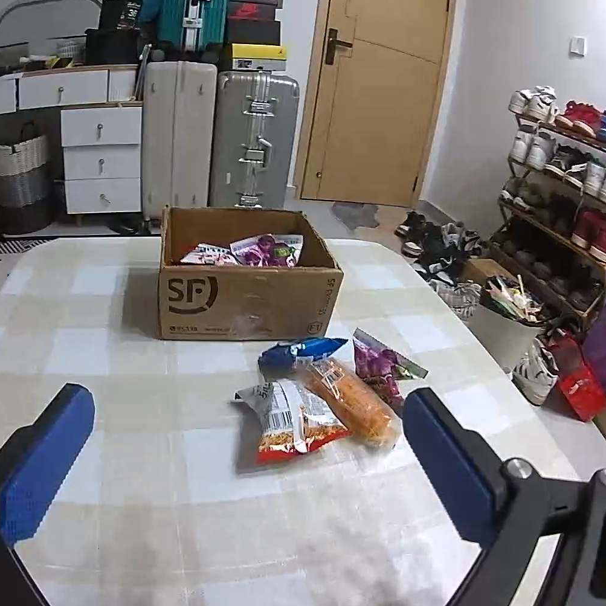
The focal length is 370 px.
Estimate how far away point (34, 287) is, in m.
0.533
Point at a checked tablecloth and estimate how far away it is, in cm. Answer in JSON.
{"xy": [138, 536], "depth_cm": 25.3}
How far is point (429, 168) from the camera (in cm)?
277.7
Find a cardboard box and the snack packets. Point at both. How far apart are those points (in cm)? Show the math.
Cardboard box: at (253, 301), depth ~ 45.6 cm
Snack packets: at (319, 403), depth ~ 35.7 cm
Gap in the image plane ~ 12.0 cm
Depth gap = 45.6 - 35.7 = 9.9 cm
Straight-line distance = sqrt(gap in the image plane**2 + depth gap**2) = sqrt(12.0**2 + 9.9**2) = 15.6 cm
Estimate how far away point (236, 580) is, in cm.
23.1
